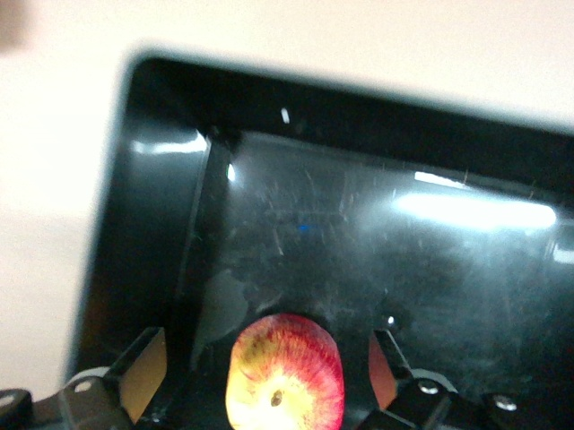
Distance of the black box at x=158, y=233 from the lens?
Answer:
I'd say 8.0 inches.
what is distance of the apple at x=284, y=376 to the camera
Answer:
Depth: 6.9 inches.
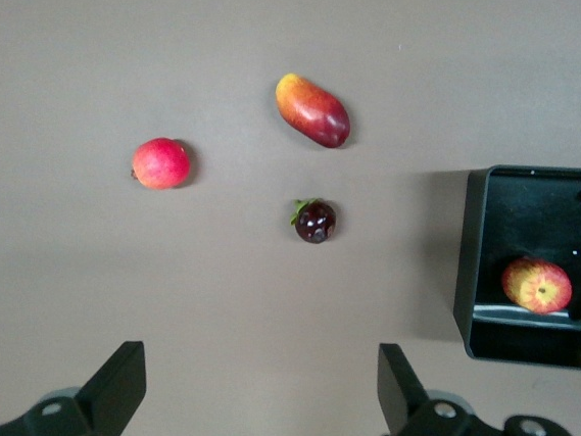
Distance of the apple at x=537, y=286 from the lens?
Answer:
I'd say 19.7 inches.
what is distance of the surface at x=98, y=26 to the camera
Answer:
Depth: 23.5 inches.
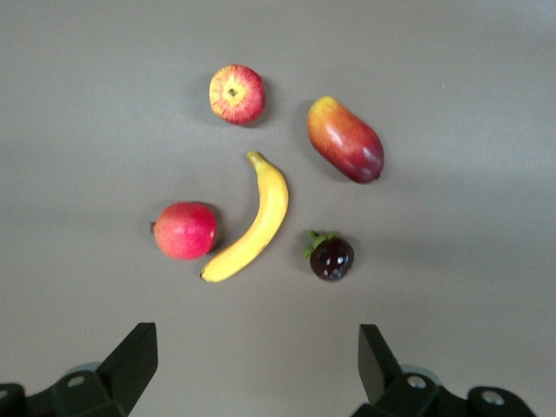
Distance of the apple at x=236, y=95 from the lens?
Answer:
I'd say 15.9 inches.
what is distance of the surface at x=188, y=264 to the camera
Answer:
Depth: 19.8 inches.
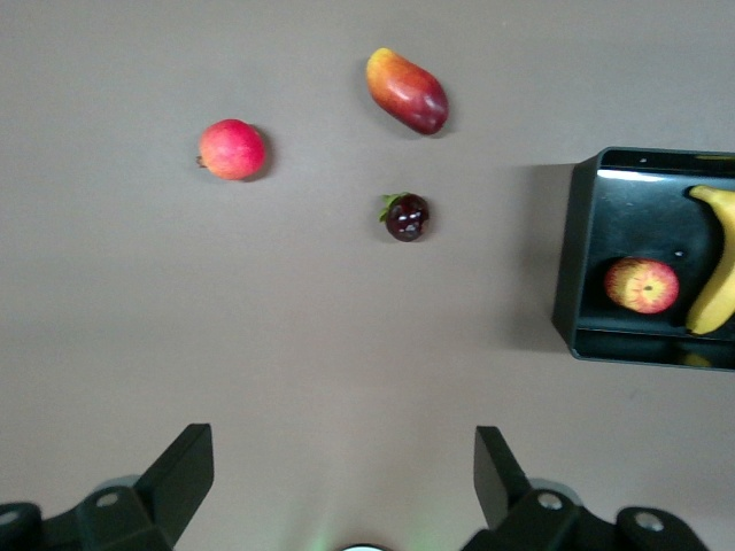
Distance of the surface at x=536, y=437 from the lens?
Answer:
I'd say 25.3 inches.
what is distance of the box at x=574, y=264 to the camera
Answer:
Depth: 21.0 inches.
